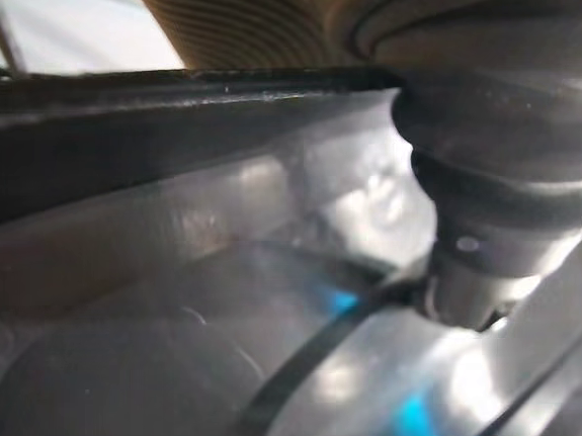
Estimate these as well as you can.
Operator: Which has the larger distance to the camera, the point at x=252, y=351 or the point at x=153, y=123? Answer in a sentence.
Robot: Between the point at x=252, y=351 and the point at x=153, y=123, the object deeper in the scene is the point at x=252, y=351.
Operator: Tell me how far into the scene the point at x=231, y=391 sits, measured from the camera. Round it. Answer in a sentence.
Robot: The point at x=231, y=391 appears at a camera distance of 0.10 metres.
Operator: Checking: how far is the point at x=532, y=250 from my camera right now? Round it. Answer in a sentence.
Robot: The point at x=532, y=250 is at a depth of 0.07 metres.
